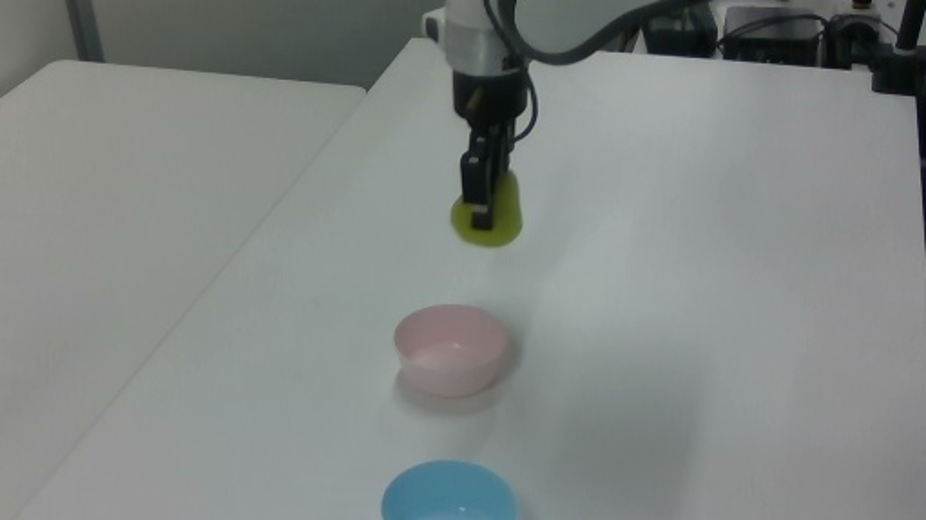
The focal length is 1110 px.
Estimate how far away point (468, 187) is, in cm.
109.9
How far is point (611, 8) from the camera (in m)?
0.876
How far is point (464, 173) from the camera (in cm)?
108.6
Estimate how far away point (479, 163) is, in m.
1.075
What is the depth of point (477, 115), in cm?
107.5
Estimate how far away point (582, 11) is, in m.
0.879
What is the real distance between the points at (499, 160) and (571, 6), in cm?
24.9
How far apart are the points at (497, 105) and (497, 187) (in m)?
0.146
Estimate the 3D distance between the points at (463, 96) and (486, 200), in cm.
10.5
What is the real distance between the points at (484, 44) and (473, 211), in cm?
18.5
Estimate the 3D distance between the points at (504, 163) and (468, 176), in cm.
10.3
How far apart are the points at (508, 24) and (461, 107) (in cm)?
16.4
